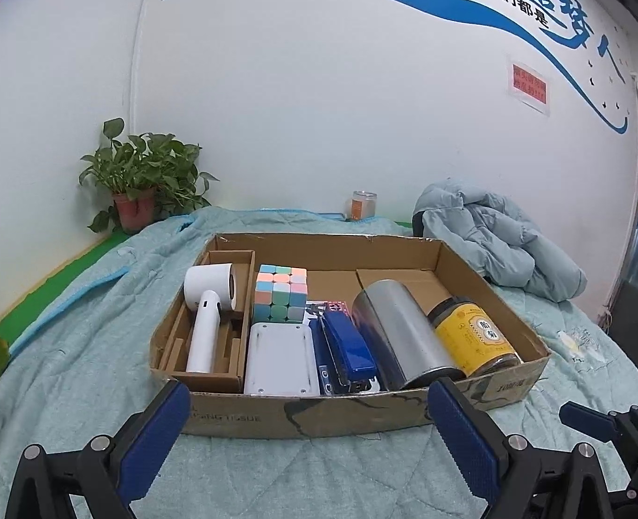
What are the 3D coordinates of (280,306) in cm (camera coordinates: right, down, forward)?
(-4.4, 5.3, 32.2)

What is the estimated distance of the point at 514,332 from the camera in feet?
1.083

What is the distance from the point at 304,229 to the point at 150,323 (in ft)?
1.840

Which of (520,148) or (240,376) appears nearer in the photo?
(240,376)

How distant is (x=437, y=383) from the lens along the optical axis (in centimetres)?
10.3

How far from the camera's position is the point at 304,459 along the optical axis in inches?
8.54

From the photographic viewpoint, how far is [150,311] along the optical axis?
401 millimetres

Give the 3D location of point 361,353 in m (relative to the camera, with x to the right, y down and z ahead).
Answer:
(0.037, 0.081, 0.237)

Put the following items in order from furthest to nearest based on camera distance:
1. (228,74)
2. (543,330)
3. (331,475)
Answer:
(228,74) → (543,330) → (331,475)

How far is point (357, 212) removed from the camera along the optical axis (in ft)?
3.234

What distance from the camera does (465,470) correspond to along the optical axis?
0.219 feet

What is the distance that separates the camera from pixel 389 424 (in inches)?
9.58

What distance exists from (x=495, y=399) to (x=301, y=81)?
40.64 inches

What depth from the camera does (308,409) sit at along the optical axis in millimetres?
217

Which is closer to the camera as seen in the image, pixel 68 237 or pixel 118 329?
pixel 118 329

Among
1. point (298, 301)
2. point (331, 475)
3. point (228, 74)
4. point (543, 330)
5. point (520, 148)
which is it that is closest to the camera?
point (331, 475)

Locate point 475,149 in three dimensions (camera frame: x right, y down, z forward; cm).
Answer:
(65.3, -47.9, 101.6)

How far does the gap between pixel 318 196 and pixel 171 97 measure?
678 millimetres

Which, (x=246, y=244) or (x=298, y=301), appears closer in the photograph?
(x=298, y=301)

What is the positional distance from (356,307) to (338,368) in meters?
0.118

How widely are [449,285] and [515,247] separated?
0.819 ft

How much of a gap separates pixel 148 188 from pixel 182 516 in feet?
2.903

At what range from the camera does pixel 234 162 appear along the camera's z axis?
960 mm
